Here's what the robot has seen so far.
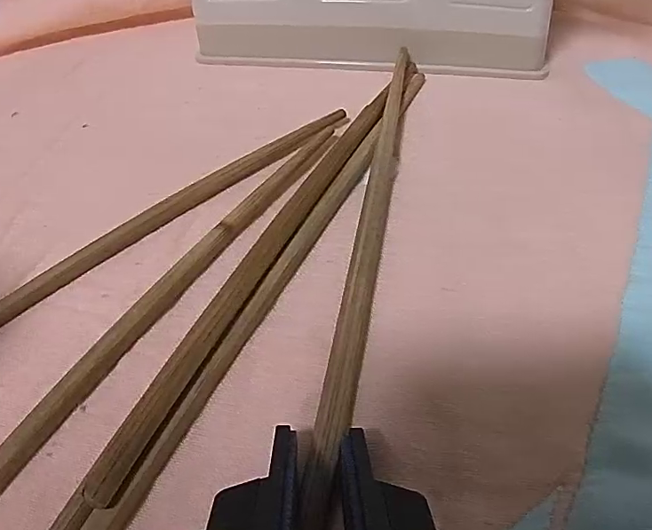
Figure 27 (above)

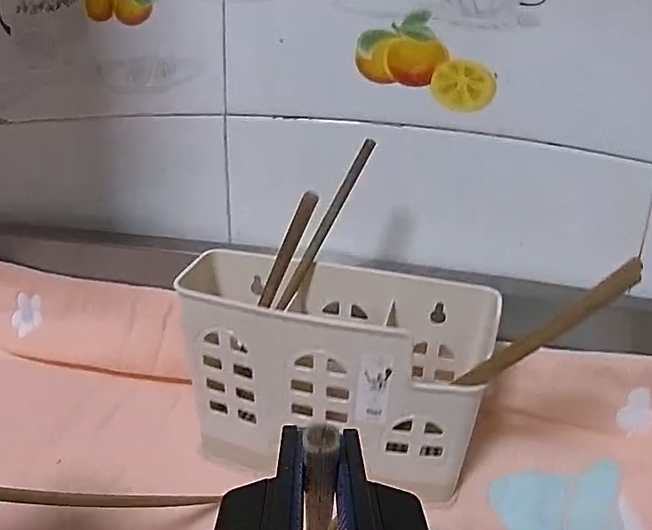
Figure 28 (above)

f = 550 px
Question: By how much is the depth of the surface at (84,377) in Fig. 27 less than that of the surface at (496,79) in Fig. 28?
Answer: 21.0cm

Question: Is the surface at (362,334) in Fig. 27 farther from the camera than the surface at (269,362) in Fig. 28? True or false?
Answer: False

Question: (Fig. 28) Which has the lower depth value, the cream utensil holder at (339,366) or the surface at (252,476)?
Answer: The cream utensil holder at (339,366)

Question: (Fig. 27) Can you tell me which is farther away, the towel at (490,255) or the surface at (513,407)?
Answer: The towel at (490,255)

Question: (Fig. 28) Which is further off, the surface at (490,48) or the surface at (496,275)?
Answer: The surface at (496,275)

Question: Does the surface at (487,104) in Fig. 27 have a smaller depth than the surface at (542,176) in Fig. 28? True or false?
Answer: True

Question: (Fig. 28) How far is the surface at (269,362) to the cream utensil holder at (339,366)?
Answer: Around 4.4cm

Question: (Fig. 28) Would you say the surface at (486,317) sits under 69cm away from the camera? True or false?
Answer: True

